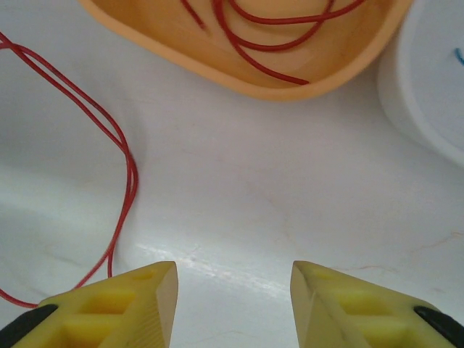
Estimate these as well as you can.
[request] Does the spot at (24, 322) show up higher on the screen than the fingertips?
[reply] no
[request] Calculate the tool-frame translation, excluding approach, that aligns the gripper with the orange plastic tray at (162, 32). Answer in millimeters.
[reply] left: 48mm / up: 71mm
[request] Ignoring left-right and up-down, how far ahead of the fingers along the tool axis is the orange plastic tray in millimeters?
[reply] 141mm
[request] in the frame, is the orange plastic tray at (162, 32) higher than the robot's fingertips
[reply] yes
